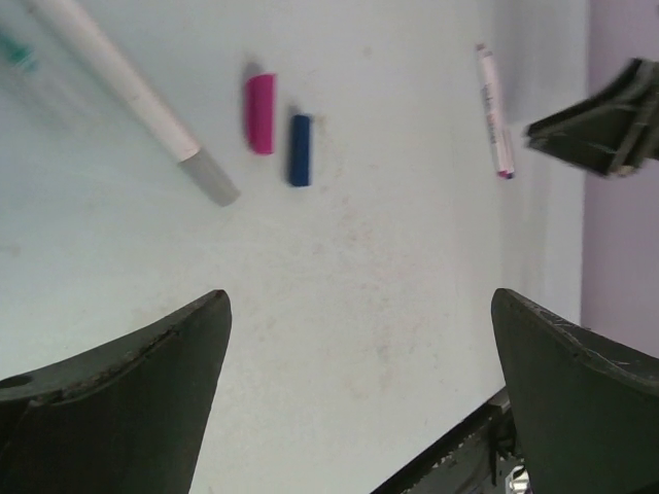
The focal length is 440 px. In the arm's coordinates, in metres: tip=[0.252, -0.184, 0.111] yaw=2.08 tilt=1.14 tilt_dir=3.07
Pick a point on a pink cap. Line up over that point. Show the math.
Pink cap: at (263, 82)
Going straight down, the gripper lands at: (199, 281)
Error right in the image ≈ 0.029 m
Error up in the image ≈ 0.102 m
Image right, in the arm's axes = (cos(yaw), sin(yaw)) = (cos(2.08), sin(2.08)) = (-0.487, 0.873)
Image up, in the arm's axes = (-sin(yaw), cos(yaw)) = (-0.873, -0.487)
Move = error right · image right + error up · image up = 0.029 · (-0.487, 0.873) + 0.102 · (-0.873, -0.487) = (-0.103, -0.024) m
New position = tip + move = (0.252, -0.184) + (-0.103, -0.024) = (0.149, -0.208) m
Distance to move = √((-0.103)² + (-0.024)²) = 0.106 m
Lined up to begin with (within 0.02 m)? 0.106 ≥ 0.02, so no
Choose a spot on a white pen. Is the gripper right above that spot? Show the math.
White pen: at (499, 138)
Going straight down, the gripper lands at: (199, 281)
Error right in the image ≈ 0.328 m
Error up in the image ≈ 0.125 m
Image right, in the arm's axes = (cos(yaw), sin(yaw)) = (cos(2.08), sin(2.08)) = (-0.487, 0.873)
Image up, in the arm's axes = (-sin(yaw), cos(yaw)) = (-0.873, -0.487)
Move = error right · image right + error up · image up = 0.328 · (-0.487, 0.873) + 0.125 · (-0.873, -0.487) = (-0.269, 0.225) m
New position = tip + move = (0.252, -0.184) + (-0.269, 0.225) = (-0.017, 0.041) m
Distance to move = √((-0.269)² + 0.225²) = 0.351 m
Lined up (within 0.02 m)? 0.351 ≥ 0.02, so no
